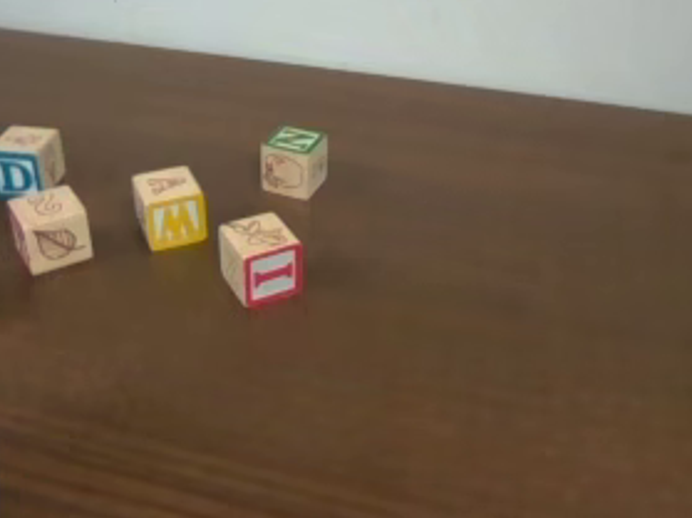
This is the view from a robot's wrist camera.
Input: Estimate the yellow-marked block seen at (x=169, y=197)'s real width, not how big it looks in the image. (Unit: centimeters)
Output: 3.3 centimeters
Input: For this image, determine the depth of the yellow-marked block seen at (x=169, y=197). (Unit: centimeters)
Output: 40.9 centimeters
